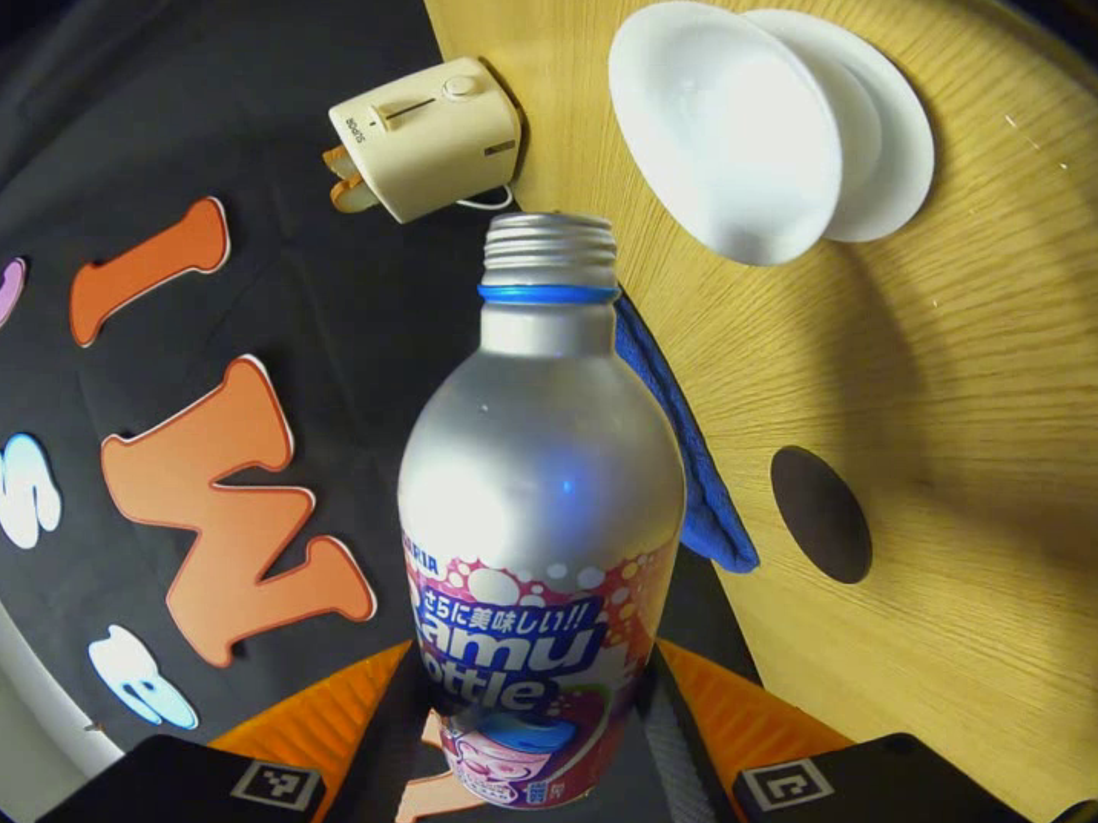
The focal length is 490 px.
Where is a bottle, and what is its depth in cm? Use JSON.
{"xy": [543, 462], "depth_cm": 8.1}
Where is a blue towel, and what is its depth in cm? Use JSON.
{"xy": [713, 531], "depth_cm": 39.9}
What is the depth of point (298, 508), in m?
0.515
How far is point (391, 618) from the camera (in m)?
0.531
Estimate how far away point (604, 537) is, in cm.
8.2
